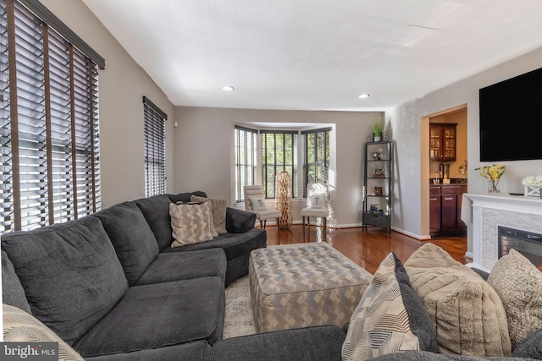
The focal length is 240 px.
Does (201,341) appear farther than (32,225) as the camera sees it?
No

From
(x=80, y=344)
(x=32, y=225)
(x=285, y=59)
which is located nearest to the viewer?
(x=80, y=344)

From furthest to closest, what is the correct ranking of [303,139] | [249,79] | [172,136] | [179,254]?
[303,139] > [172,136] > [249,79] > [179,254]

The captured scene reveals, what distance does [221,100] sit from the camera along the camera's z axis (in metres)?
4.18

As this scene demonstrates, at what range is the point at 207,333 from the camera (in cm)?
113

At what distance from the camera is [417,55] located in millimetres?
2602

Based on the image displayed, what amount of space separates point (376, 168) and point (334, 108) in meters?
1.57

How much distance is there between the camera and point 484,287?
0.63 meters

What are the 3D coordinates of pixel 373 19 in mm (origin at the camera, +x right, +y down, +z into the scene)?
(862, -1355, 1973)

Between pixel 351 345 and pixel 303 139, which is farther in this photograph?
pixel 303 139

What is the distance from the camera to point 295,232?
4801 mm

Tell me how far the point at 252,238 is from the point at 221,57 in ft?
6.89

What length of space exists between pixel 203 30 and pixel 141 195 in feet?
6.45

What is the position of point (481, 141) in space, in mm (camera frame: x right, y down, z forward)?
(2731, -506, 3057)

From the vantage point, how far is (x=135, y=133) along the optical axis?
2.69 meters

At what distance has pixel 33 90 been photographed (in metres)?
1.33

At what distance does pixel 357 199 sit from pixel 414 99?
7.20 feet

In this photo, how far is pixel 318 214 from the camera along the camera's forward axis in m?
4.56

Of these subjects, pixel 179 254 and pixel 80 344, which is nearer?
pixel 80 344

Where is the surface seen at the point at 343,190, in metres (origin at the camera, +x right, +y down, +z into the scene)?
(1.56, 0.22, 5.07)

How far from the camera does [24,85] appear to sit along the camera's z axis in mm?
1269

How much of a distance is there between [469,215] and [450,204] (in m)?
1.42

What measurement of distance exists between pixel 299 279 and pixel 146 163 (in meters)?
2.53
